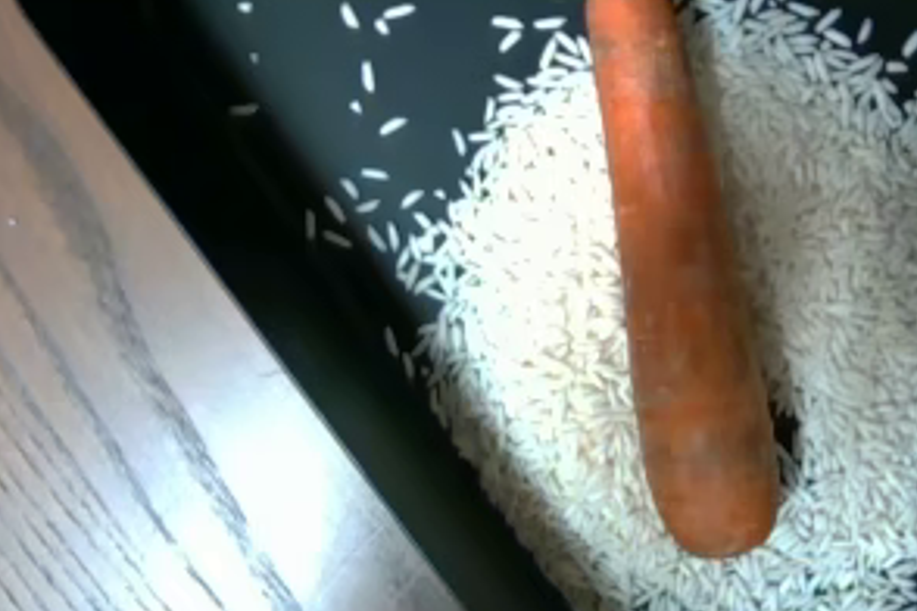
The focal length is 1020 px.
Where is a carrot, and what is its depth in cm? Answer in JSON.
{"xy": [697, 381], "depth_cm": 20.9}
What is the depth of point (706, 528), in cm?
21.6
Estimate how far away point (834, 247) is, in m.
0.23
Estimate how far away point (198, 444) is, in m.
0.25
